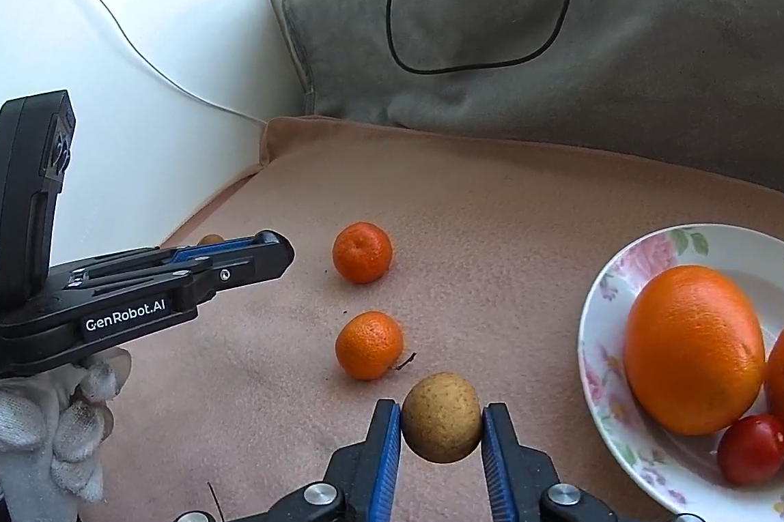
1. Suppose the fingers open to 1.1 centimeters. Is the small tan speckled round fruit located at (441, 411) too wide to slip between them?
1. Yes
2. No
1.
2. The white floral plate located at (677, 469) is the target. Which way does the small tan speckled round fruit located at (441, 411) have to move in the image to reach it, right or left?
1. right
2. left
1.
